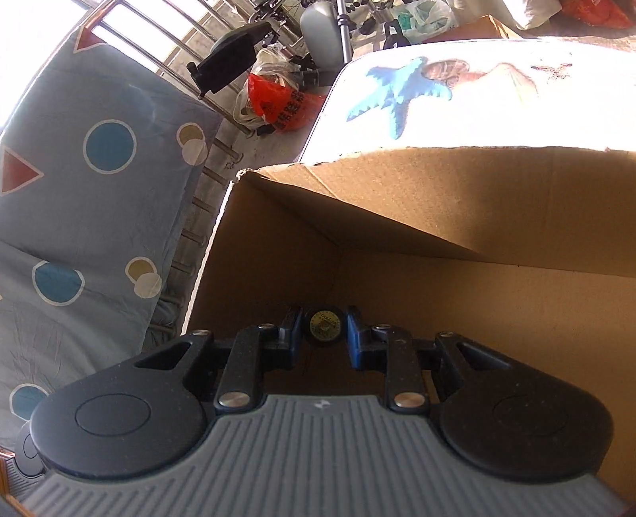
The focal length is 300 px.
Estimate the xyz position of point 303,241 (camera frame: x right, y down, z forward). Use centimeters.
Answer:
(-1.4, -0.2, 20.4)

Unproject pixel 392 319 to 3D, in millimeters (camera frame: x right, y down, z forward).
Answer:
(49, 53, 200)

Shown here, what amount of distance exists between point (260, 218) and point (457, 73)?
0.802 feet

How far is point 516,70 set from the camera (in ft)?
0.67

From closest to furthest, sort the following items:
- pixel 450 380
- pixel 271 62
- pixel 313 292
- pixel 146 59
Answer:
pixel 450 380, pixel 313 292, pixel 146 59, pixel 271 62

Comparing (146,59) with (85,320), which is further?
(146,59)

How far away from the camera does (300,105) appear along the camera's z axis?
1072mm

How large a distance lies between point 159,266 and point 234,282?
113.6 cm

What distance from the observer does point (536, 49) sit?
0.20 meters

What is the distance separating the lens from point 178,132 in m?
1.10

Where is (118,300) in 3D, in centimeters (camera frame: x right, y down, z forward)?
(-81.1, 22.4, 95.7)

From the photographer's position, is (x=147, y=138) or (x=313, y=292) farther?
(x=147, y=138)

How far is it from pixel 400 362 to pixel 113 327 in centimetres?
125.6

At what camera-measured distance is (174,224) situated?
114.5cm

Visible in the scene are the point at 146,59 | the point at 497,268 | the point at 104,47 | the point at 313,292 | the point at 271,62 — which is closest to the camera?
the point at 497,268

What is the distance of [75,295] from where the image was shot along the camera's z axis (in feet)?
2.66

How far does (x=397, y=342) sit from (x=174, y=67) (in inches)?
57.93

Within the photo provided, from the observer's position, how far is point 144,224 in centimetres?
103.8

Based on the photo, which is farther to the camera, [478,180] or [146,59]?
[146,59]

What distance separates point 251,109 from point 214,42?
459 millimetres

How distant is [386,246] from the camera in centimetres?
20.5

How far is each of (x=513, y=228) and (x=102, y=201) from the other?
47.50 inches

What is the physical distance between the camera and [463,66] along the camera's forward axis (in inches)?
9.51
